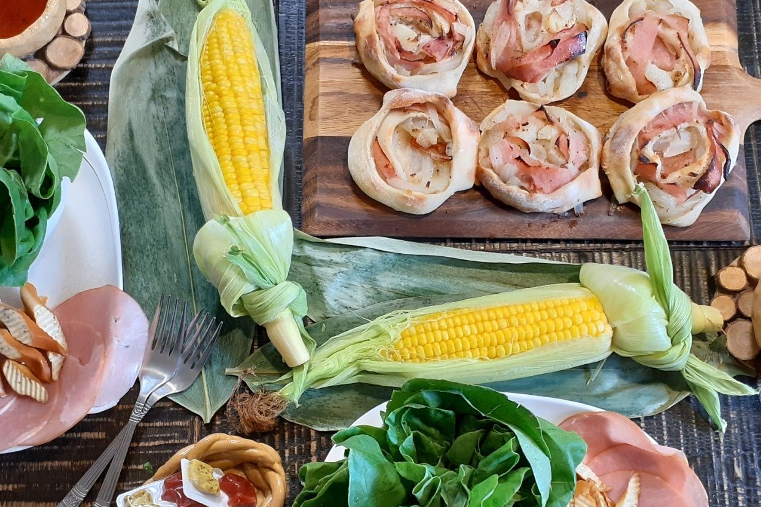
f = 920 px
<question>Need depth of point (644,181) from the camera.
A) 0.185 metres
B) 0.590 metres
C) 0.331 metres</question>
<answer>B</answer>
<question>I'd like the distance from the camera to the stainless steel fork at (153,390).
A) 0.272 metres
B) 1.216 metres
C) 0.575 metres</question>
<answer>C</answer>
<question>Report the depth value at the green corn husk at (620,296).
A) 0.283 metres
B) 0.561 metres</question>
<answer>B</answer>
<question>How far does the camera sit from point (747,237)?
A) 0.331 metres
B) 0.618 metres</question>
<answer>B</answer>
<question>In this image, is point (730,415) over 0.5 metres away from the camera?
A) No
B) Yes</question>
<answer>B</answer>
